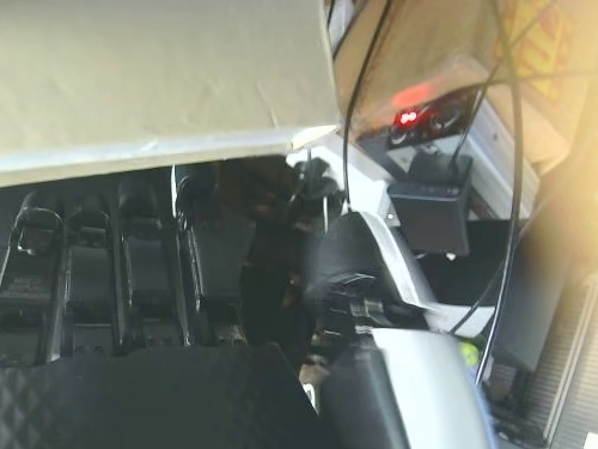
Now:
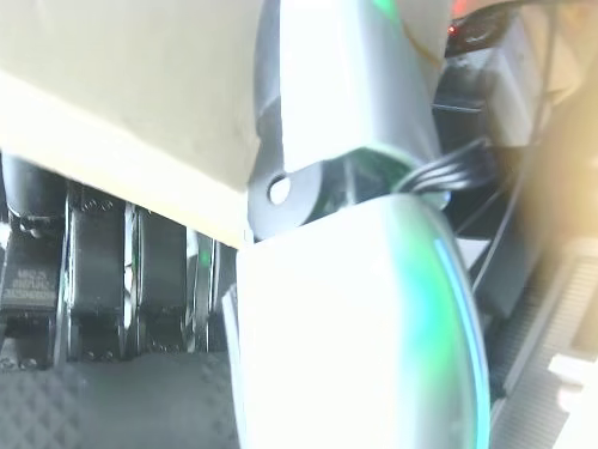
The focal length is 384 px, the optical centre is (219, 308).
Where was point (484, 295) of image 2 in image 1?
[502, 351]
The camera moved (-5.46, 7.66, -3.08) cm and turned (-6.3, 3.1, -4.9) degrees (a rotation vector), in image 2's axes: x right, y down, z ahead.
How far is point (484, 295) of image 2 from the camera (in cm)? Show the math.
Match in image 1: (502, 351)
Lens distortion: too large to triangulate
Depth ~ 77.2 cm
